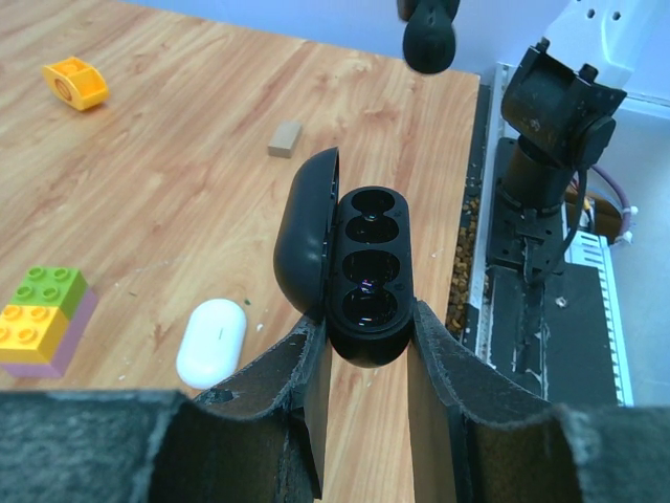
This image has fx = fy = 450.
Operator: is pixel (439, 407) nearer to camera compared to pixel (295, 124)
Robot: Yes
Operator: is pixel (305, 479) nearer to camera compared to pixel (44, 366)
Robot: Yes
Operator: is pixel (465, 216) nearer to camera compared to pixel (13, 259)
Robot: No
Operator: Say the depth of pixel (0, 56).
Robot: The camera is 586 mm from pixel (0, 56).
